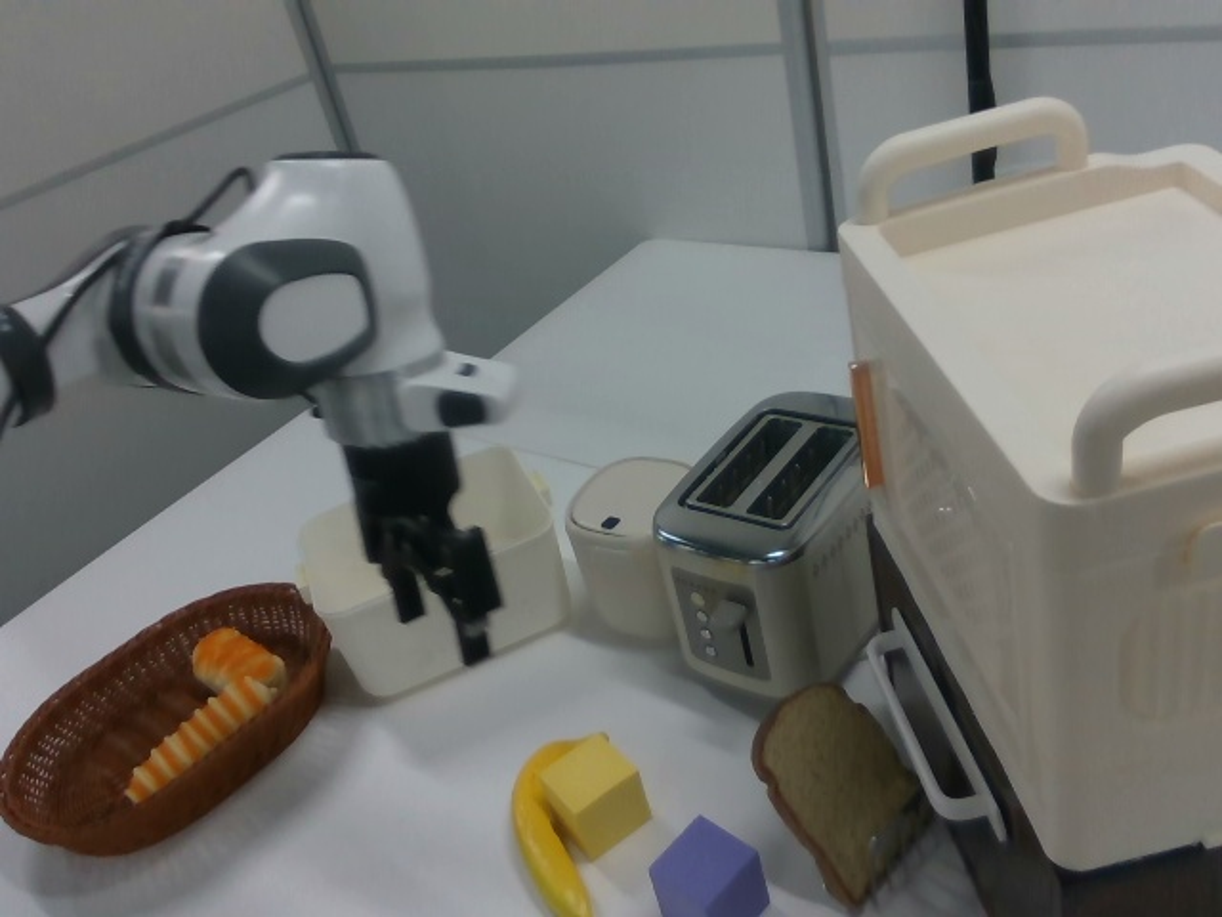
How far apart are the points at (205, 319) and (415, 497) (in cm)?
19.1
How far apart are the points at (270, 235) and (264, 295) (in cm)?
4.2
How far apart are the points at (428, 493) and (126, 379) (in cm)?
19.8
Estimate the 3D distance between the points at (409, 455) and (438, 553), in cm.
7.2
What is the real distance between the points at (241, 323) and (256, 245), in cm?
4.7
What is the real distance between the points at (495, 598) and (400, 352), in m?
0.175
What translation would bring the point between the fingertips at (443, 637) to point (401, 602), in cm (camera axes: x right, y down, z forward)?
-3.5, -2.2, 2.3
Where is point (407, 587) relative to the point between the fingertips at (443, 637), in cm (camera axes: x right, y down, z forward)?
-3.1, -3.3, 2.4
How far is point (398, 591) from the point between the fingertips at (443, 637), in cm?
5.2
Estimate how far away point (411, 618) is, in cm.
87.4
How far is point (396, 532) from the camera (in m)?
0.809
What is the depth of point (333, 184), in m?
0.681
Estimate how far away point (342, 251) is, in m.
0.677
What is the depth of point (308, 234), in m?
0.669
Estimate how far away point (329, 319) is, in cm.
66.3
